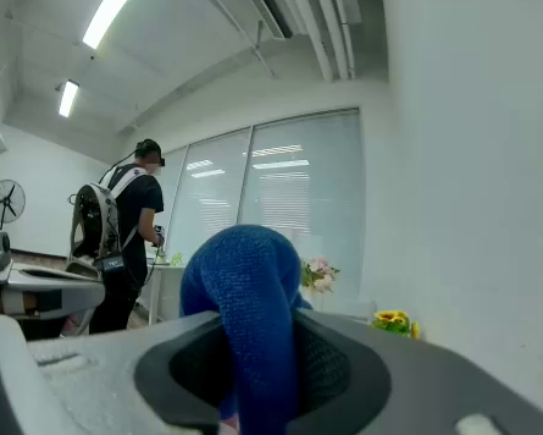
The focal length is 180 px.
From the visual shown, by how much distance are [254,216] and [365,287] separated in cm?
105.6

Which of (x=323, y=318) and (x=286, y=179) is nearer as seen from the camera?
(x=323, y=318)

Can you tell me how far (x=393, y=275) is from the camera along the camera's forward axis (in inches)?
40.92

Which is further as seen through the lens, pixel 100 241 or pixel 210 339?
pixel 100 241

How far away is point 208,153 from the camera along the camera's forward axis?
2.14 metres

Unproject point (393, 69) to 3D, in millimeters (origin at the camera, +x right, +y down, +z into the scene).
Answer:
(944, -1135, 1030)

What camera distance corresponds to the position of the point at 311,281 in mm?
762

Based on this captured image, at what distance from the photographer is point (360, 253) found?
3.907 feet

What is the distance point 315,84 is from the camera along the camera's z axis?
1609 millimetres

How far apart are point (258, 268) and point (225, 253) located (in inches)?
0.70

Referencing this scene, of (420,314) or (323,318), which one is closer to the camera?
(323,318)

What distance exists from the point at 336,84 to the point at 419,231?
1.55 meters

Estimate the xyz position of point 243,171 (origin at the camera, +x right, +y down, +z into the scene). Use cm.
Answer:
(-28.2, -46.2, 180.5)

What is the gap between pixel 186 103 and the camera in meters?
2.68

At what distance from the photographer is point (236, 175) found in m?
1.84

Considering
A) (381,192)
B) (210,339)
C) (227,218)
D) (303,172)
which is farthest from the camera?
(227,218)

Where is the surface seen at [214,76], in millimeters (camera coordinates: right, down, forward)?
(-874, -2179, 2348)

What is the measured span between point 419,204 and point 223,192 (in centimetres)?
165.4

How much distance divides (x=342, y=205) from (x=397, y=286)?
67.1cm

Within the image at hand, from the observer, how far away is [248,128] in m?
1.91

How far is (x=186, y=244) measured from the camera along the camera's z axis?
1963 mm

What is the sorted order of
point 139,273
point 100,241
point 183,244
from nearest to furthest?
1. point 100,241
2. point 139,273
3. point 183,244

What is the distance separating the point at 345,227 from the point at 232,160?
1.34 meters
